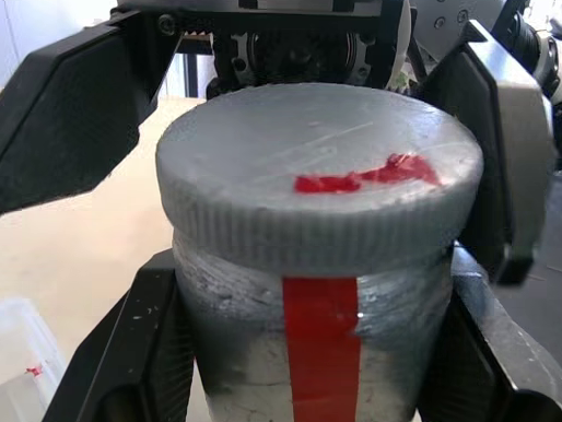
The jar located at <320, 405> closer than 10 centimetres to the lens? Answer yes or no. Yes.
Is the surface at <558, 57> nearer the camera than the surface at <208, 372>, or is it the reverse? surface at <208, 372>
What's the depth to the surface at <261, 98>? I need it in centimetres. 7.7
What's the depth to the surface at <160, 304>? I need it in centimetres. 6.8
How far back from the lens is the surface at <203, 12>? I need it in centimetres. 11.1
